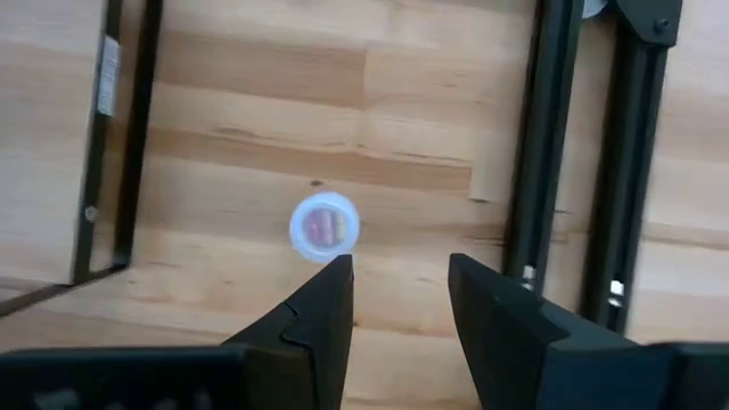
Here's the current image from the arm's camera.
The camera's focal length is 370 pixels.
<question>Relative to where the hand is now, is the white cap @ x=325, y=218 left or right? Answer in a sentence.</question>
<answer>Relative to the gripper, the white cap @ x=325, y=218 is on the left.</answer>
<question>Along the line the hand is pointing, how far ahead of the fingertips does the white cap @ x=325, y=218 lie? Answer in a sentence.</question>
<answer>The fingertips would draw even with the white cap @ x=325, y=218 after a forward move of 0.113 metres.</answer>
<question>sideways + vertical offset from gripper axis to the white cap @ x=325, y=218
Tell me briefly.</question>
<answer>Move the gripper 0.039 metres left and 0.031 metres down.</answer>
